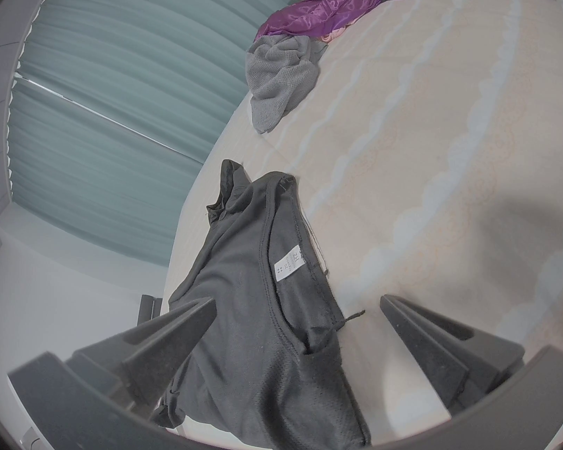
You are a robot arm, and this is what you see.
The estimated depth of pixel (348, 134) from the camera is 14.9 centimeters.
Measured from the camera, the farther of pixel (169, 199) and pixel (240, 165) is pixel (169, 199).
From the camera's viewpoint, the farther of pixel (259, 201) and pixel (268, 325) is pixel (259, 201).
The direct distance between pixel (203, 271) and pixel (143, 206) works out to 187.4 centimeters.
From the camera's viewpoint, the closer of pixel (143, 206) and pixel (203, 271) is pixel (203, 271).
From pixel (348, 134) to pixel (259, 201) it is 11.9 centimeters.
